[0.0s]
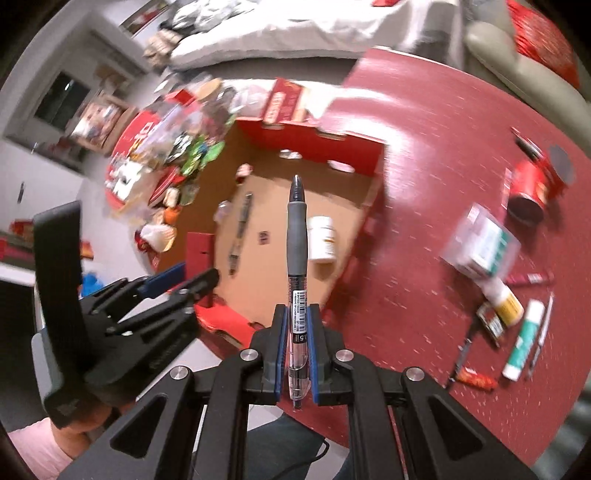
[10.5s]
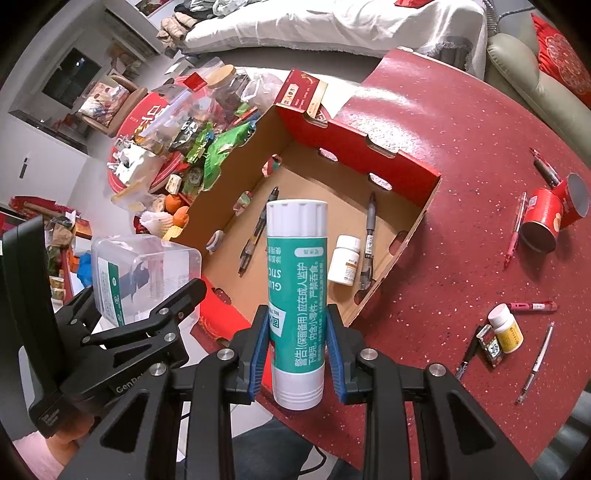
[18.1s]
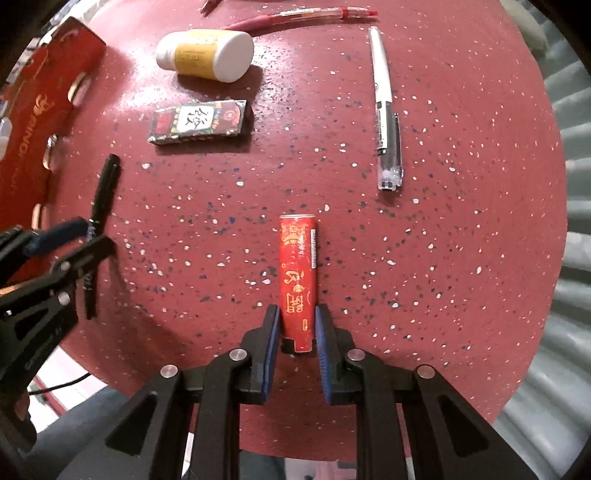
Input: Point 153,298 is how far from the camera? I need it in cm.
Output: 13.5 cm.
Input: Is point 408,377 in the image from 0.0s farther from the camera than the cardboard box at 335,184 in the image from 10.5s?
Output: Nope.
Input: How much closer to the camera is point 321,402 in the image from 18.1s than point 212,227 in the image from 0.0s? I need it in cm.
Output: 24.2 cm.
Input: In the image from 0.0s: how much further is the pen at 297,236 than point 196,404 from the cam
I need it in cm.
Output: 6.7 cm.
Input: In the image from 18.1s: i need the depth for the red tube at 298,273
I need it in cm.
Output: 11.8 cm.
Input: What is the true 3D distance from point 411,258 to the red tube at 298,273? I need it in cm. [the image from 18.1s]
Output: 7.1 cm.
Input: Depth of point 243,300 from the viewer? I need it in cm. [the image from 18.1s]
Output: 13.3 cm.
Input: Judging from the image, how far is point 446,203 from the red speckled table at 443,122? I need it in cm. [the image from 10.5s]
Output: 15.8 cm.
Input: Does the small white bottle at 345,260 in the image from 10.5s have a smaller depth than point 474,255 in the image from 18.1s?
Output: Nope.
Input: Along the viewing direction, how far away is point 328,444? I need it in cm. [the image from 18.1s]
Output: 14.3 cm.
